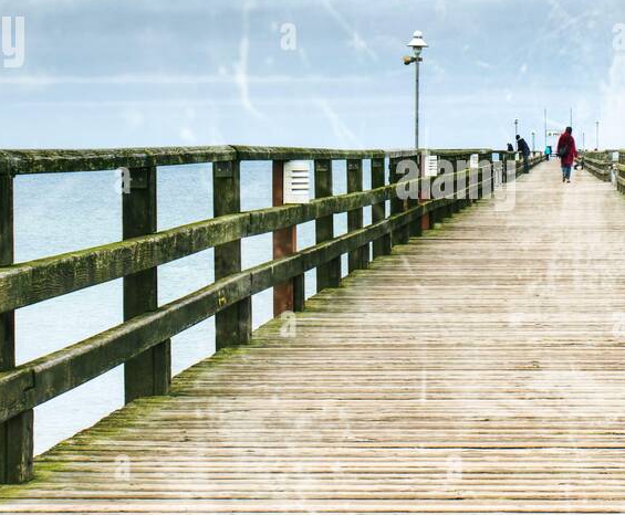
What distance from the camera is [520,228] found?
18.6 metres

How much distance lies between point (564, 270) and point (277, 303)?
4.29 metres

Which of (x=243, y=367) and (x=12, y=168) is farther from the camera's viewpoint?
(x=243, y=367)

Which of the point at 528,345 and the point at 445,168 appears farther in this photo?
the point at 445,168

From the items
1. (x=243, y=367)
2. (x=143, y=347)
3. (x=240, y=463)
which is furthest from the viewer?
(x=243, y=367)

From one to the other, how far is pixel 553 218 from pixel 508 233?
13.5 ft

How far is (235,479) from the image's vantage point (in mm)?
4634

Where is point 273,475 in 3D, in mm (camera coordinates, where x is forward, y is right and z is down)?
(4658, -148, 865)

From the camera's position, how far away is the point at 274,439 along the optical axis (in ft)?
17.2

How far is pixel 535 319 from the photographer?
28.4 feet

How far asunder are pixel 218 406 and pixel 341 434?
0.90 m

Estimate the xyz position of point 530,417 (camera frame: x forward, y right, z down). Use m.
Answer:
(5.50, 1.05, 0.77)

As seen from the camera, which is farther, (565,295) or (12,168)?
(565,295)

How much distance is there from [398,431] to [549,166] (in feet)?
240

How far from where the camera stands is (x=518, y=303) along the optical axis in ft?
31.6

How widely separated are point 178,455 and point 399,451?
3.06ft

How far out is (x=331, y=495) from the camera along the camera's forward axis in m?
4.36

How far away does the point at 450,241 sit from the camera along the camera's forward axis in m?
16.1

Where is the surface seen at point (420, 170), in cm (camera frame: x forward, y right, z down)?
(1574, 148, -118)

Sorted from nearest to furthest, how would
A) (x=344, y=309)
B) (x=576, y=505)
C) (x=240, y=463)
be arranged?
1. (x=576, y=505)
2. (x=240, y=463)
3. (x=344, y=309)

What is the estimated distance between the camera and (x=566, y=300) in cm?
975

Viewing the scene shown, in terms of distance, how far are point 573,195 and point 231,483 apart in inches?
1094

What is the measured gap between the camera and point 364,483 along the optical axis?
4509 mm
